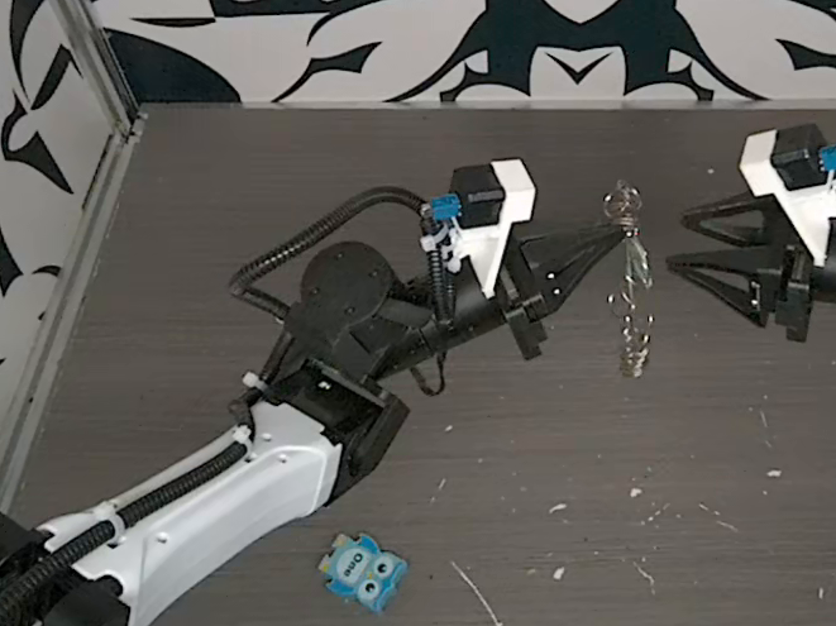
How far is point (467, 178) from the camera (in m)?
0.601
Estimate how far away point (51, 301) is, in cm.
110.6
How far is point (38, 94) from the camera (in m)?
1.089
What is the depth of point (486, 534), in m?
0.890
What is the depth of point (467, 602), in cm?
84.9
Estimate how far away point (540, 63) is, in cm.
121.9
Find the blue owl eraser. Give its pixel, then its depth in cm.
(359, 568), 85.0 cm
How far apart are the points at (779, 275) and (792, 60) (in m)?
0.666
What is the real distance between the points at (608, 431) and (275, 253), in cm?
53.1
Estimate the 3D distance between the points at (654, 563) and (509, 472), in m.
0.160
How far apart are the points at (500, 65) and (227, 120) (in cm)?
36.5
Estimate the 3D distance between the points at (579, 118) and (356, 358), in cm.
69.7
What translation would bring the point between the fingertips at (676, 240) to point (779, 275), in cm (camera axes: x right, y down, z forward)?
5.7, 1.9, -7.3
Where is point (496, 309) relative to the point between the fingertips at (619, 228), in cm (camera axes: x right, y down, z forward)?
-8.6, 5.4, -3.1
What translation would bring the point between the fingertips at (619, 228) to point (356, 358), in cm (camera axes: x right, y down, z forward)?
-17.2, 8.0, -8.4
